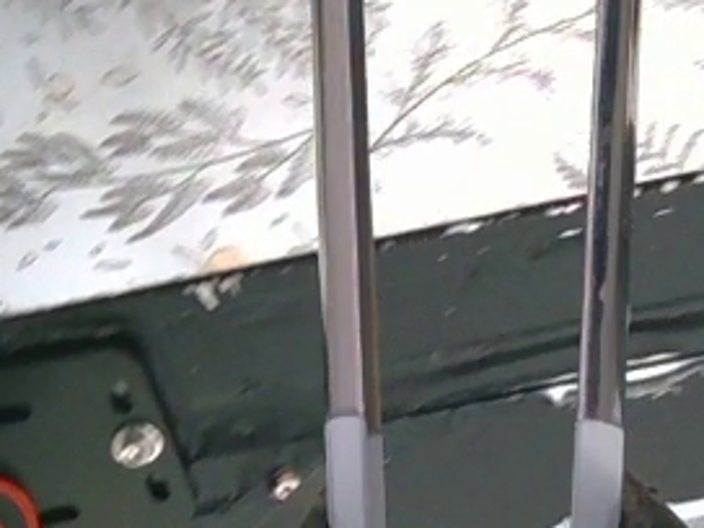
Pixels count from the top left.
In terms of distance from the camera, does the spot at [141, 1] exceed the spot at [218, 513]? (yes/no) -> no
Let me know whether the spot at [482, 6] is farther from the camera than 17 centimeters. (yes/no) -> yes
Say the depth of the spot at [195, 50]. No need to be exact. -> 31 centimeters
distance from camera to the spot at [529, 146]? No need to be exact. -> 32 centimeters
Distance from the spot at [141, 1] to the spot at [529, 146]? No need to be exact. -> 11 centimeters
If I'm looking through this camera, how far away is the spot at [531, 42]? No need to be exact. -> 31 centimeters
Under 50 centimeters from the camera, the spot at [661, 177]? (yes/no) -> yes
